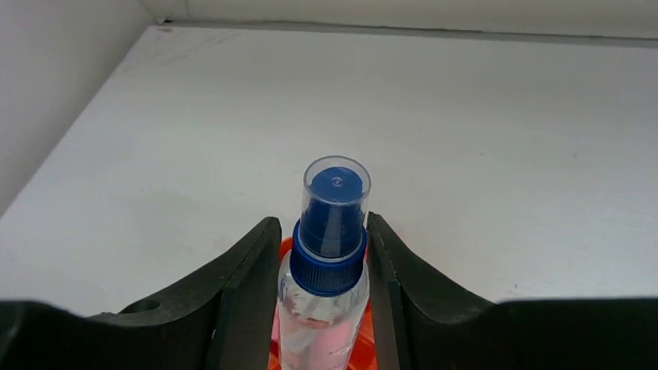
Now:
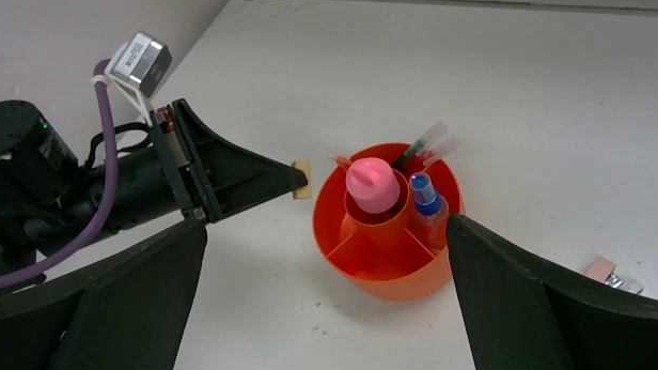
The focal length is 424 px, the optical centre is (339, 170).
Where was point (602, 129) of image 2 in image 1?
[578, 189]
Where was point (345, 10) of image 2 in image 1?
[273, 42]
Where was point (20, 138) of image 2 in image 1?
moved
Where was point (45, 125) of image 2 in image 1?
moved
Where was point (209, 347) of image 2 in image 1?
out of view
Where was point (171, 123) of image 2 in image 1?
moved
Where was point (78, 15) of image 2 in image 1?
out of view
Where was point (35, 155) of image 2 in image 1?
moved
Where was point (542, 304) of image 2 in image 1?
on the gripper
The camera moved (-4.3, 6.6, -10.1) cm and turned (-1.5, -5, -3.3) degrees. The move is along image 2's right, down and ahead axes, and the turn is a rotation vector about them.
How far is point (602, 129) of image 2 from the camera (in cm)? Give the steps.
Same point in image 1: (578, 189)
Lens distortion: small
Without the rotation = (578, 189) rotated by (1.5, 5, 3.3) degrees = (628, 194)
Disparity in y = 194 - 129 = 65 px
Pixels from centre = 194 - 170 = 24 px
Depth = (focal length * move down - pixels from centre * move ahead) / disparity = (424 * 6.6 - 24 * (-10.1)) / 65 = (2798.4 - (-242.4)) / 65 = 3040.8 / 65 = 46.8 cm
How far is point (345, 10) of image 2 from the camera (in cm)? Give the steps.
Same point in image 1: (273, 42)
Lens distortion: small
Without the rotation = (273, 42) rotated by (1.5, 5, 3.3) degrees = (318, 28)
Disparity in x = 318 - 345 = -27 px
Pixels from centre = 318 - 339 = -21 px
Depth = (focal length * move right - pixels from centre * move ahead) / disparity = (424 * (-4.3) - (-21) * (-10.1)) / (-27) = (-1823.2 - 212.1) / (-27) = -2035.3 / (-27) = 75.4 cm
